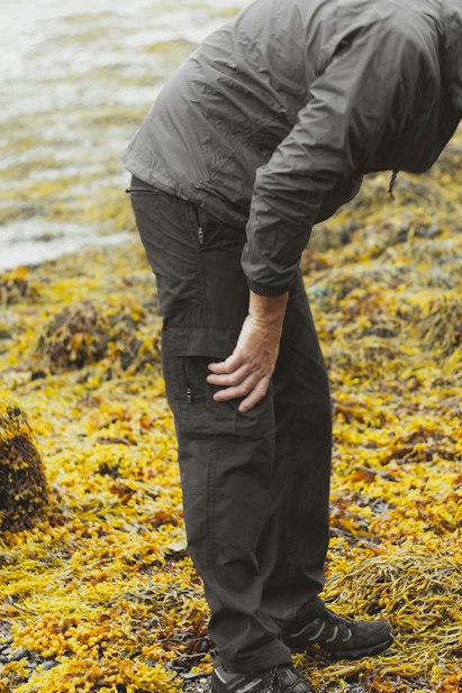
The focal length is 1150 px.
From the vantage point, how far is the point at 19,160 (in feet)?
48.1

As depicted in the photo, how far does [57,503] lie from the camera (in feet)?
17.5

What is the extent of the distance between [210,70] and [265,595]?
6.20 ft

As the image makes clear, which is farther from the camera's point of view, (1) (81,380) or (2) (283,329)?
(1) (81,380)

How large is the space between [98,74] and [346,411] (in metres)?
13.8

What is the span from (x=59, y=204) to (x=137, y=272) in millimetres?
3414

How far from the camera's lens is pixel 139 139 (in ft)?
11.9

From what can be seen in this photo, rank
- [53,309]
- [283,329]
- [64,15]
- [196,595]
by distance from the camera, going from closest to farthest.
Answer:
[283,329]
[196,595]
[53,309]
[64,15]

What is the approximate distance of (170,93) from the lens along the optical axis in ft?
11.8

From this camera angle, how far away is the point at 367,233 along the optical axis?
9.19 m

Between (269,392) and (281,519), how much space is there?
0.56m

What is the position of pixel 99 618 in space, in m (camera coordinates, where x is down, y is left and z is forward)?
(1.04, 0.50, 4.47)

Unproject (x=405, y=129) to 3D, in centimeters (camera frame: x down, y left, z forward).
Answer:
(-61, -49, 317)

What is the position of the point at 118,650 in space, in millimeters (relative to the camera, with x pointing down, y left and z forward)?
(1106, 405, 4237)

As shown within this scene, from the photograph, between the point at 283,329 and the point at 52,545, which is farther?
the point at 52,545

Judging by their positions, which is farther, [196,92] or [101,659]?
[101,659]

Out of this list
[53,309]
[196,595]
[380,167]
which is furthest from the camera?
[53,309]

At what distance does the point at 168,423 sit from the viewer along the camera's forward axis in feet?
20.5

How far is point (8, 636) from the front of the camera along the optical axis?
14.4ft

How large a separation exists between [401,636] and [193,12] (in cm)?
2015

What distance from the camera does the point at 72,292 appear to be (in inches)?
355

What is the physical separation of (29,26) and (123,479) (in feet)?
61.0

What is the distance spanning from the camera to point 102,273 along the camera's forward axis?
9.68 metres
